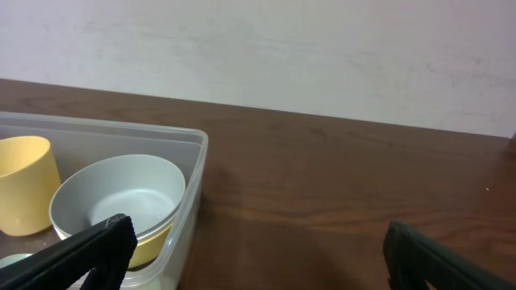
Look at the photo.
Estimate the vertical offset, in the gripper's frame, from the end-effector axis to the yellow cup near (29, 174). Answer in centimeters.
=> Down: 5.3 centimeters
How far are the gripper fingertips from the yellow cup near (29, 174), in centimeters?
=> 25.2 centimeters
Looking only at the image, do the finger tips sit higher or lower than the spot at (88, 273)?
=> Higher
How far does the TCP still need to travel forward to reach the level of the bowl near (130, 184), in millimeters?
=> 185 millimeters
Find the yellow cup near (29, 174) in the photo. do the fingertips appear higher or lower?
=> Lower
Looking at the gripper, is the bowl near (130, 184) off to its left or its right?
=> Left
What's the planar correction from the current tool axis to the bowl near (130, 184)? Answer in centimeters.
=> Left: 14.8 centimeters and down: 9.9 centimeters
